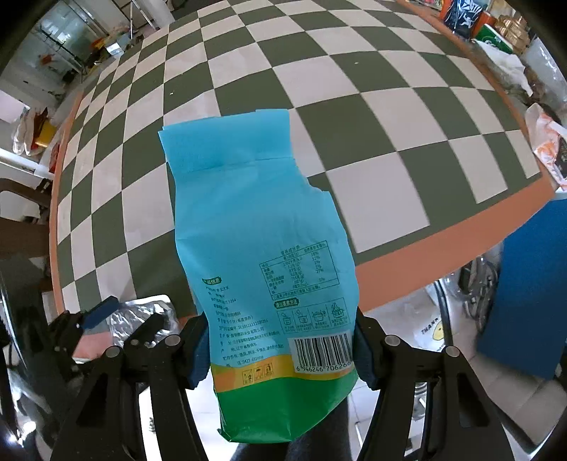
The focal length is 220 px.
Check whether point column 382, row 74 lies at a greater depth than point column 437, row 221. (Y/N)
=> Y.
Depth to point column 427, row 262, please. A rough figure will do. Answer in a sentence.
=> It's about 14 cm away.
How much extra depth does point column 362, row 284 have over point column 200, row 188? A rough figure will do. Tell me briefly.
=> by 4 cm
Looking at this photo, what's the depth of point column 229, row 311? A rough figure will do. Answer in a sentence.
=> It's about 9 cm away.
